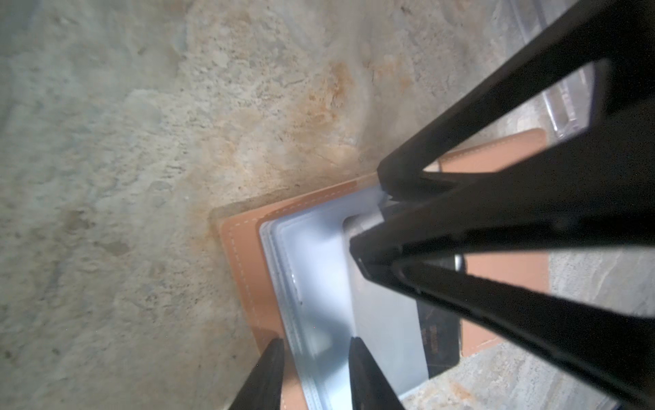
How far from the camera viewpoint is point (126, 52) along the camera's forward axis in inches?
2.74

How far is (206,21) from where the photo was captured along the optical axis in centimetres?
7.6

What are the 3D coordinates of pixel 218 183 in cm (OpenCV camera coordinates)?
(-3.6, -1.1, 8.2)

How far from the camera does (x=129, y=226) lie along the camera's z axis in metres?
0.074

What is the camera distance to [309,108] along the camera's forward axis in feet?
0.296

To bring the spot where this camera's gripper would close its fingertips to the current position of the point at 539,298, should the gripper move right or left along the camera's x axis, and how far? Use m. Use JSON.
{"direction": "right", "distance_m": 0.056}

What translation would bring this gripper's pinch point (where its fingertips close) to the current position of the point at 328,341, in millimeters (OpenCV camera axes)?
(5, 2, 6)

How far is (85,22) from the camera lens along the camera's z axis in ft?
0.216

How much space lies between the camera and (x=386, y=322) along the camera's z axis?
108 mm

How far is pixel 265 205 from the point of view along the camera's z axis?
0.289ft

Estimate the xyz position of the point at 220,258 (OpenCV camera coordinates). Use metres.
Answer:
(-0.036, 0.015, 0.085)

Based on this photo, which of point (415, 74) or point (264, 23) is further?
point (415, 74)

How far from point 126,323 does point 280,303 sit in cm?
5.2

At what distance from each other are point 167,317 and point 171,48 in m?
0.085

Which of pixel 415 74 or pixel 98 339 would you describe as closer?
pixel 98 339

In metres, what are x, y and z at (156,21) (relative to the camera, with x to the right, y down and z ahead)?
(-0.050, -0.057, 0.071)

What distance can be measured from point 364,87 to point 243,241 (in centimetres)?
7.8

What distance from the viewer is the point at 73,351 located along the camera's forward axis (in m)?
0.072

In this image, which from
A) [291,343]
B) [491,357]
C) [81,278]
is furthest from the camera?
[491,357]

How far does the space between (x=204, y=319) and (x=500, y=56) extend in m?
0.186

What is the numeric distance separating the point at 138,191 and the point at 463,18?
158 mm

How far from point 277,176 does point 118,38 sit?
61 millimetres

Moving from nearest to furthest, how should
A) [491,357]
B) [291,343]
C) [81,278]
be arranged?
[81,278], [291,343], [491,357]

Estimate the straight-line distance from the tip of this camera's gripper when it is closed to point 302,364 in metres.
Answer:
0.012

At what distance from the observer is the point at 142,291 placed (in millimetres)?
77

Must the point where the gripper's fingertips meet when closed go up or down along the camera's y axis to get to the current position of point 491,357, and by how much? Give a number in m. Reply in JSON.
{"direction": "down", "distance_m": 0.036}

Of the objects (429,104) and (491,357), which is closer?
(429,104)
